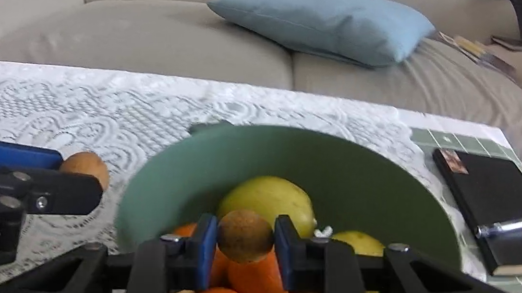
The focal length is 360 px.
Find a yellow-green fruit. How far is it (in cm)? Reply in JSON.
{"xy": [271, 196], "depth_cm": 23.8}
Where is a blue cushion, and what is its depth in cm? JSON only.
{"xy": [341, 23], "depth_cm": 65.8}
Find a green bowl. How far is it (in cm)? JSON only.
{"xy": [357, 190], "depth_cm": 26.0}
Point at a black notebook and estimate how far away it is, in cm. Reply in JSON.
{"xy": [519, 235], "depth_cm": 27.9}
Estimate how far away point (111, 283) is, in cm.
8.4
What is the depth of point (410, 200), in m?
0.228
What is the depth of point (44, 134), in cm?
37.8
